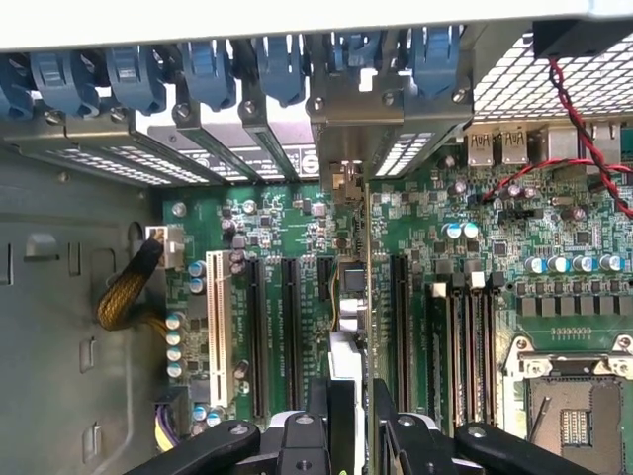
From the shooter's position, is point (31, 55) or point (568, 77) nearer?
point (31, 55)

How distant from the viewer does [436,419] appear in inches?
8.58

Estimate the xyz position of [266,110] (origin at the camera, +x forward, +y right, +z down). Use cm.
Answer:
(11.7, -1.5, -4.0)

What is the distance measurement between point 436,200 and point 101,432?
0.678 ft

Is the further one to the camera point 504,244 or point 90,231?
point 504,244

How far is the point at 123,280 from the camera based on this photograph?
0.163 metres

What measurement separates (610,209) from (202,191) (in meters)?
0.234

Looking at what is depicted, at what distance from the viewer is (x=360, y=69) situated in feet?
0.373

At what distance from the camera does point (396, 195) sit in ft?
0.733

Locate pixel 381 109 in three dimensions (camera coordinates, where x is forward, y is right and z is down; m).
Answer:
(0.115, 0.019, -0.039)

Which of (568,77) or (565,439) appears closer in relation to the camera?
(568,77)

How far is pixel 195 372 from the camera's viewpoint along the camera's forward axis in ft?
0.751

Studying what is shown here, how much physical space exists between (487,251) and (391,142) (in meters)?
0.116

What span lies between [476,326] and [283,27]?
7.64 inches

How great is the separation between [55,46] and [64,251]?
0.348 ft

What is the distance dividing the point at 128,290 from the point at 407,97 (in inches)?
5.20

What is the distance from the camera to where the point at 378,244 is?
22.4 centimetres

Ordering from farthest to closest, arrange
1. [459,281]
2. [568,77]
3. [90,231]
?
[459,281] → [90,231] → [568,77]

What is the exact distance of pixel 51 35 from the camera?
7.6 centimetres

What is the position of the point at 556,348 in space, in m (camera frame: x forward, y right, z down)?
(0.218, 0.136, 0.060)

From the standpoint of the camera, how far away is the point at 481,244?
8.68 inches

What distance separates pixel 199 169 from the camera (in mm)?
185

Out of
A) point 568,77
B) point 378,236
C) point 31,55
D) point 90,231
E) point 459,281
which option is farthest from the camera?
point 378,236
